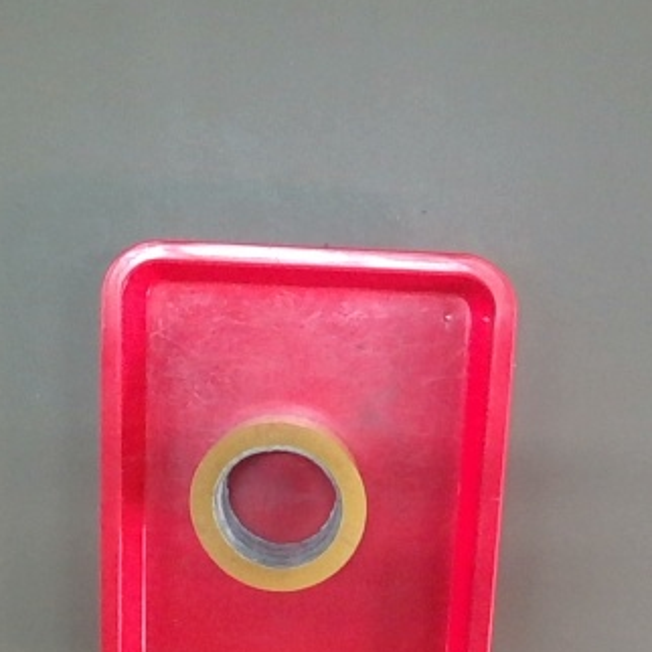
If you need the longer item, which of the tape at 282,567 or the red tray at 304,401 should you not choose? the tape
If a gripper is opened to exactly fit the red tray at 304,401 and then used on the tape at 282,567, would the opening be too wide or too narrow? too wide
